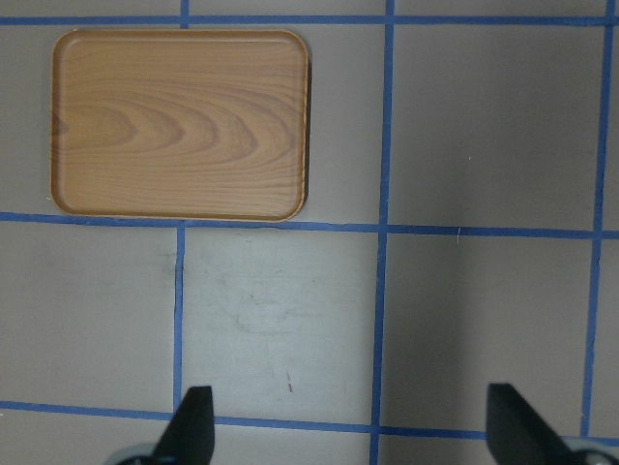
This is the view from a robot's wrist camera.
What's the depth to the surface at (252,315)? Give it in inches. No need to be exact. Answer in a sentence.
I'd estimate 21 inches.
Say the depth of the surface at (159,445). Give it in inches. No need to be exact. Tell me briefly.
Looks like 4 inches.
Compute the depth of the surface at (439,61) in camera coordinates. Give it in inches. No need to be exact. Answer in a sentence.
It's roughly 20 inches from the lens.
Checking: how far is the surface at (16,148) from my camera right now? Give it in inches. No need to be exact. Tell me briefly.
Somewhere near 22 inches.
If you stretched a string from the surface at (96,342) straight to the surface at (252,315), how long would it be? Give it in inches. No need to be exact. Answer in a sentence.
I'd say 8 inches.
please estimate depth for the surface at (336,390)
Give it in inches. No need to be exact. Tell me briefly.
Looks like 21 inches.
